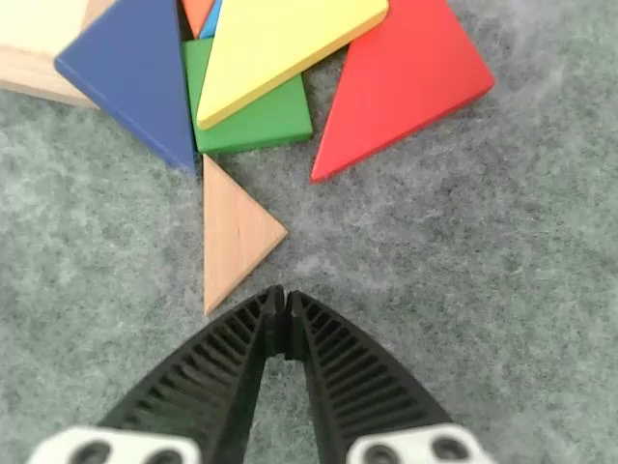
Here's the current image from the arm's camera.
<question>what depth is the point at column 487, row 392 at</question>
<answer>14.1 cm.</answer>
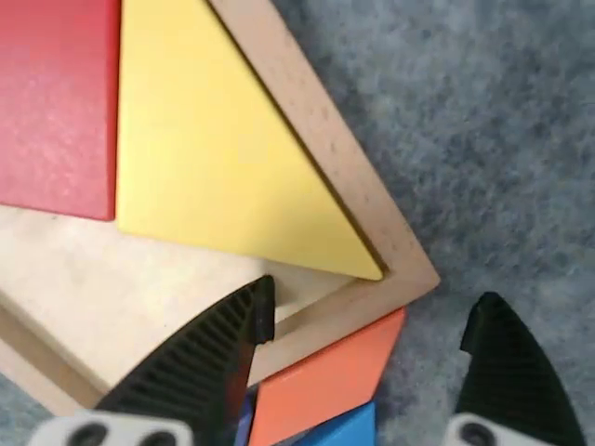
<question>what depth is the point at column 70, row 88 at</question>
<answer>9.0 cm.</answer>
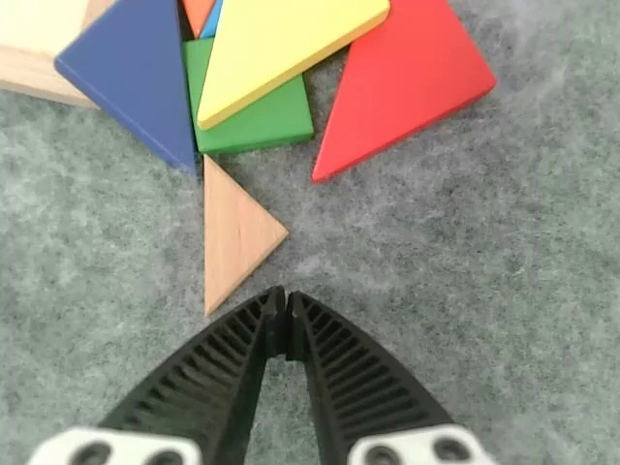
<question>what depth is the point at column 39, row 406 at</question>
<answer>12.5 cm.</answer>
